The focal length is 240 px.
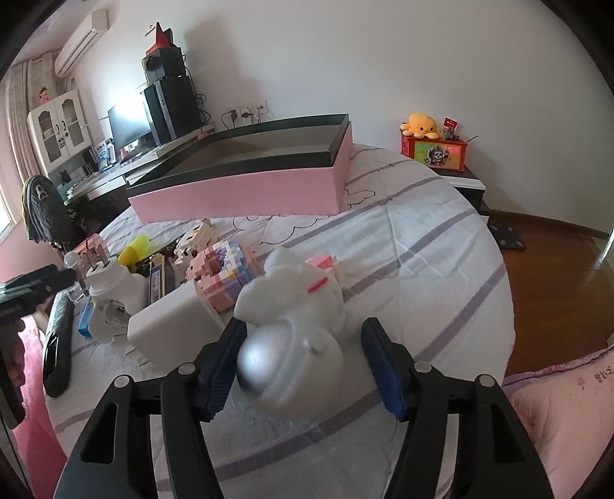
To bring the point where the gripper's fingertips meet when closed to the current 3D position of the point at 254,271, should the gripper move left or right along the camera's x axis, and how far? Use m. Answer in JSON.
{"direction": "left", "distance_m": 0.032}

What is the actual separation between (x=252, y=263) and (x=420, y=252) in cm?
11.6

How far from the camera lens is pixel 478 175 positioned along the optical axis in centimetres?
108.2

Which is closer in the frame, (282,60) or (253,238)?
(253,238)

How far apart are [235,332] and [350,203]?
0.164 m

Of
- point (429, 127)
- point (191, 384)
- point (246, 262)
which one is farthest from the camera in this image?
point (429, 127)

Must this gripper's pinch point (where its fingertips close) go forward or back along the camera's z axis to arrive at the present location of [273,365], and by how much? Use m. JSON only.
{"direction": "back", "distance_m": 0.047}

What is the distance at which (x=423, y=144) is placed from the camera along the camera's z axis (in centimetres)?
90.6

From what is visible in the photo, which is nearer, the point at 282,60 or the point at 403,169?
the point at 403,169

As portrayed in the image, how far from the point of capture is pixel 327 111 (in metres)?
1.079

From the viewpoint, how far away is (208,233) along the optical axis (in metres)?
0.188

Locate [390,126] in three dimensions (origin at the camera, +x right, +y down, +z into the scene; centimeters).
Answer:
(47.4, -73.8, 105.7)

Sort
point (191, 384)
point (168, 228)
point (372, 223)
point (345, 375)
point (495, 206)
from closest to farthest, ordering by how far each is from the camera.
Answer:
point (191, 384)
point (345, 375)
point (372, 223)
point (168, 228)
point (495, 206)

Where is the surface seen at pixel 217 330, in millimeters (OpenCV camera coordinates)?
(-46, 36, 119)

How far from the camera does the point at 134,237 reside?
252mm

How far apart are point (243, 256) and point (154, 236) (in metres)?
0.167

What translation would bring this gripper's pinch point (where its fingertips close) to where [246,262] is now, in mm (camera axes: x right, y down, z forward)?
(-37, -37, 19)

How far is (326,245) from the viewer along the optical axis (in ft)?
0.573

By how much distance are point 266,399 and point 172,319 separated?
6.1 centimetres

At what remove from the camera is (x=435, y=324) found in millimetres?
110

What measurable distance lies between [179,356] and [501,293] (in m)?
0.201

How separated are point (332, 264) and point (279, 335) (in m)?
0.067

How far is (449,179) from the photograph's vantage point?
0.882m

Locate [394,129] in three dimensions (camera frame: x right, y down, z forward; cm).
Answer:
(49.9, -72.3, 106.4)

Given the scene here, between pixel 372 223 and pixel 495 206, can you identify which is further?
pixel 495 206

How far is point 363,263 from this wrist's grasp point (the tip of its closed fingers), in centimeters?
5.9

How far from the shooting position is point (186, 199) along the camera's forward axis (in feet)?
0.765
